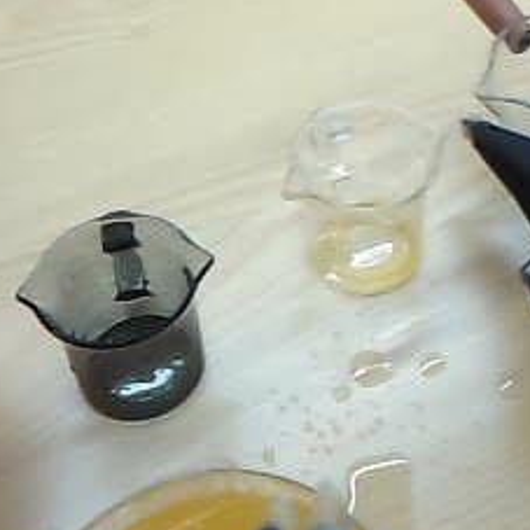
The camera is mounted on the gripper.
1. Which side of the measuring cup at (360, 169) do I nudge, left or right, so it ends up closer to the middle of the image?
Right.
2. Is the measuring cup less or more of a hazard to an arm working on the right side of the view than to one on the left?
More.
